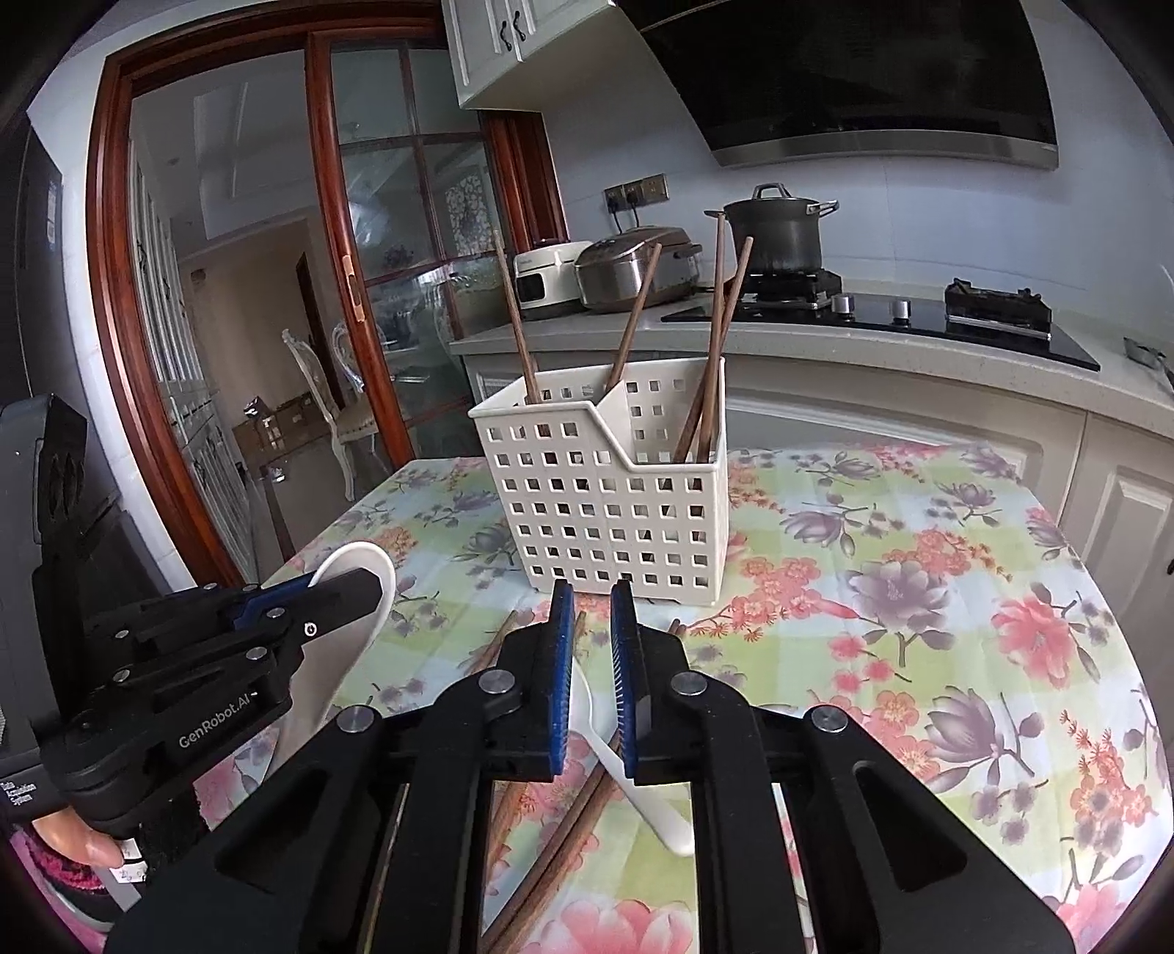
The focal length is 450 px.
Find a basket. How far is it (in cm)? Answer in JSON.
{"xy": [596, 505], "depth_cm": 27.8}
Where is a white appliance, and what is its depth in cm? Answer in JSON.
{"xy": [544, 273], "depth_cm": 122.8}
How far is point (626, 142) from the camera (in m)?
1.18
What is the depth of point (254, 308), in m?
4.05
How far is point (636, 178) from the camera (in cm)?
123.4
